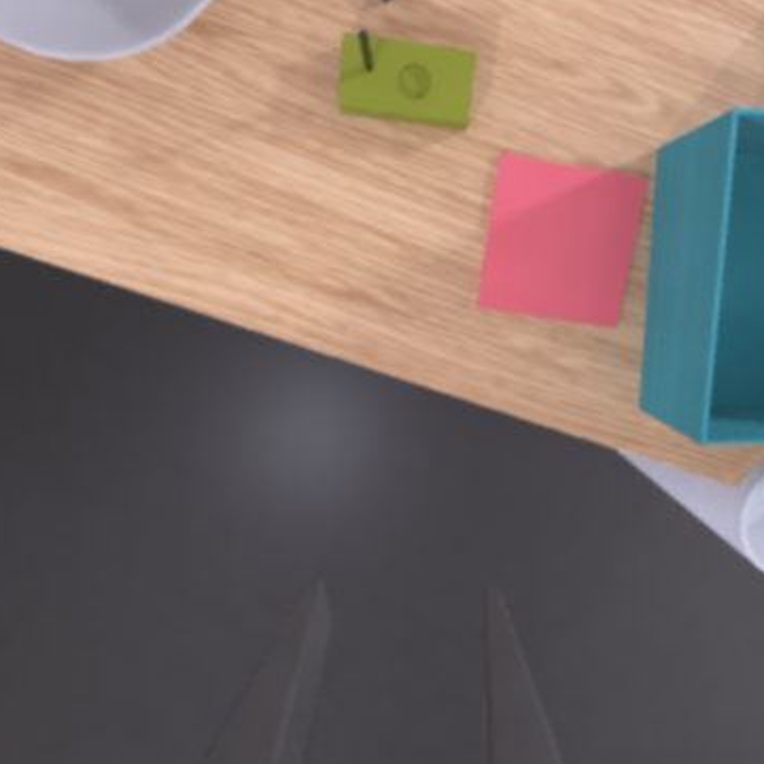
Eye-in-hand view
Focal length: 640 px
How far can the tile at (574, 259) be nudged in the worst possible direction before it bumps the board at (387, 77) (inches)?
1 inch
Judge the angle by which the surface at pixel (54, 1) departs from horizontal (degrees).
32 degrees
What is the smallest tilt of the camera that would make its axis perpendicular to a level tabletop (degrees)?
9 degrees
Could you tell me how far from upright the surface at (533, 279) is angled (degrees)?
90 degrees
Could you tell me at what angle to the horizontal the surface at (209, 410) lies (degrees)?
0 degrees
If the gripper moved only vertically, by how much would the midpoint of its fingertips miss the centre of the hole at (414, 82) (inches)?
6 inches
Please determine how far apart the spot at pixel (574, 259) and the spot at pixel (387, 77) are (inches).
6 inches
